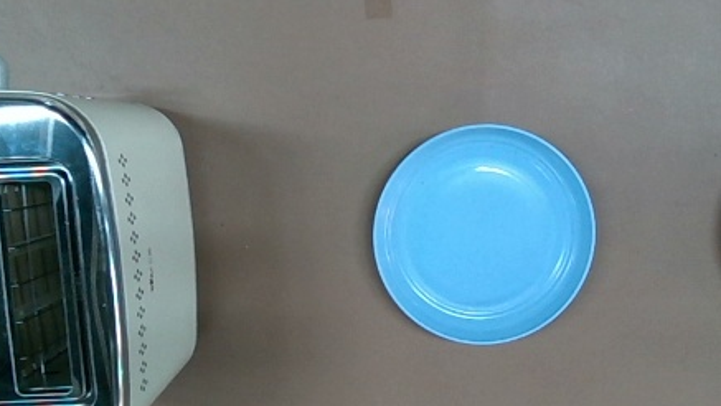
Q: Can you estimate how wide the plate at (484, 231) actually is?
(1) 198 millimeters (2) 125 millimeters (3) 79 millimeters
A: (1)
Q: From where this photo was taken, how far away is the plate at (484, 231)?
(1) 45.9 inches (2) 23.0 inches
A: (2)
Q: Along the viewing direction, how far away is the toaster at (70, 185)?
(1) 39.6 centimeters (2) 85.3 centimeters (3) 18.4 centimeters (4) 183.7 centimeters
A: (1)
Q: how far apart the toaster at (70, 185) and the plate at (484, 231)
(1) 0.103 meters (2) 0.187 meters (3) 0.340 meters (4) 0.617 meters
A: (3)
